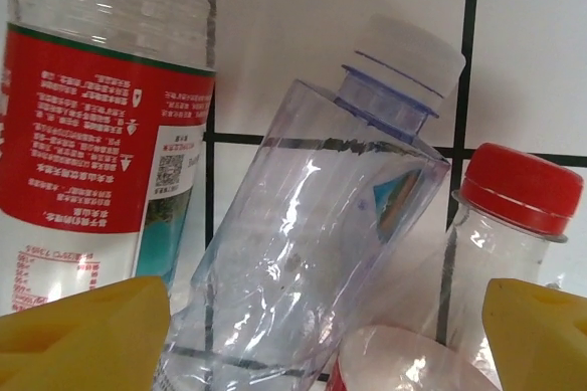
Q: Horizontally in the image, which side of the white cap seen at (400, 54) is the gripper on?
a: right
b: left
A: b
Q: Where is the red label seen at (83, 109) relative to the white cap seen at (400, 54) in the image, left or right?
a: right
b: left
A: b
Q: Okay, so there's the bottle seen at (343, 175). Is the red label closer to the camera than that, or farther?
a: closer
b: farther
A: a
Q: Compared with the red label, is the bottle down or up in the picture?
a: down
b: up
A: a
